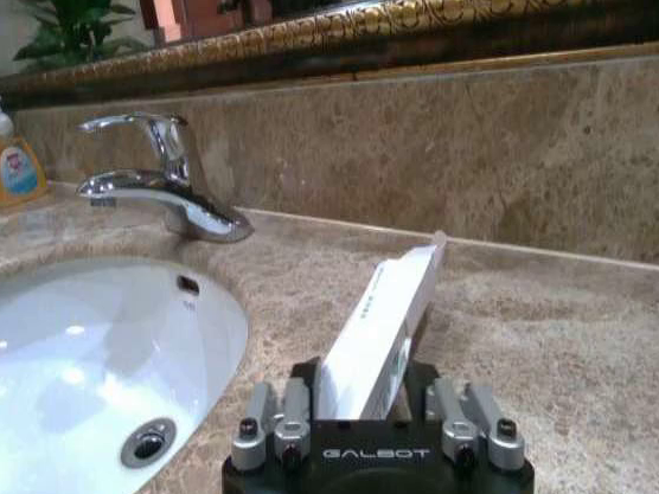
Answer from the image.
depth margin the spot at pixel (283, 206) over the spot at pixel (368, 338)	306 mm
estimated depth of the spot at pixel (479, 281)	323 mm
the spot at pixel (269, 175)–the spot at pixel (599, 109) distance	364 mm
